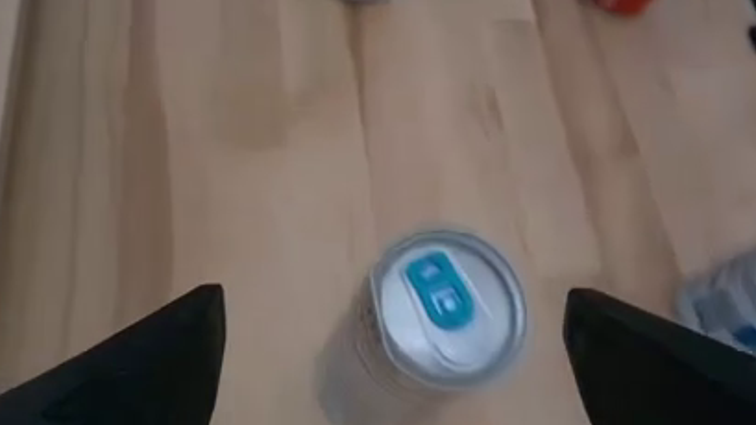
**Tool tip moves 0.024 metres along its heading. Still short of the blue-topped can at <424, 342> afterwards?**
yes

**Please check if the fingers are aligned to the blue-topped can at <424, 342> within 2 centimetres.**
no

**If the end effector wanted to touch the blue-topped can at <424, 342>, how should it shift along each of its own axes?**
0.010 metres to the right, then 0.041 metres down, then 0.059 metres forward

